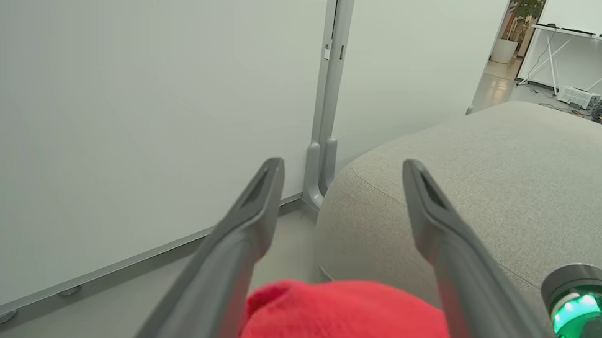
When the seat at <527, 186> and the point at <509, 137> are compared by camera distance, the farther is the point at <509, 137>.
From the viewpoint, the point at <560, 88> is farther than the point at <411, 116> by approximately 1.818 m.
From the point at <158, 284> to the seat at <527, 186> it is 0.742 m.
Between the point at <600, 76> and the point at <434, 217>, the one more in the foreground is the point at <434, 217>.
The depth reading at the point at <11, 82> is 0.410 m.
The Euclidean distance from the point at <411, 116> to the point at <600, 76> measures 3.220 m.
